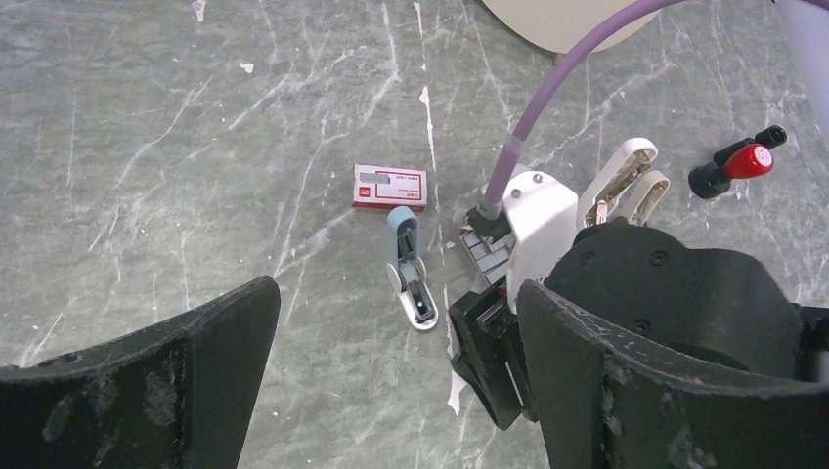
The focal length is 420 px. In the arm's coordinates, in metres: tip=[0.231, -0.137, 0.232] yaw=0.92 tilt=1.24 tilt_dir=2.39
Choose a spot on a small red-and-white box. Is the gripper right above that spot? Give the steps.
Small red-and-white box: at (390, 187)
Going straight down, the gripper lands at: (332, 342)
Error right in the image ≈ 0.041 m
Error up in the image ≈ 0.141 m
Image right, in the arm's axes = (cos(yaw), sin(yaw)) = (cos(0.92), sin(0.92)) = (0.606, 0.796)
Image up, in the arm's axes = (-sin(yaw), cos(yaw)) = (-0.796, 0.606)
Move = error right × image right + error up × image up = 0.041 × (0.606, 0.796) + 0.141 × (-0.796, 0.606) = (-0.087, 0.118) m
Target = tip + move = (0.231, -0.137) + (-0.087, 0.118) = (0.144, -0.019) m
Length of the move = √((-0.087)² + 0.118²) = 0.147 m
Lined up (within 0.02 m)? 0.147 ≥ 0.02, so no
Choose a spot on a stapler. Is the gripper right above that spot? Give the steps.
Stapler: at (409, 276)
Going straight down, the gripper lands at: (332, 342)
Error right in the image ≈ 0.060 m
Error up in the image ≈ 0.058 m
Image right, in the arm's axes = (cos(yaw), sin(yaw)) = (cos(0.92), sin(0.92)) = (0.606, 0.796)
Image up, in the arm's axes = (-sin(yaw), cos(yaw)) = (-0.796, 0.606)
Move = error right × image right + error up × image up = 0.060 × (0.606, 0.796) + 0.058 × (-0.796, 0.606) = (-0.010, 0.083) m
Target = tip + move = (0.231, -0.137) + (-0.010, 0.083) = (0.221, -0.054) m
Length of the move = √((-0.010)² + 0.083²) = 0.084 m
Lined up (within 0.02 m)? 0.084 ≥ 0.02, so no
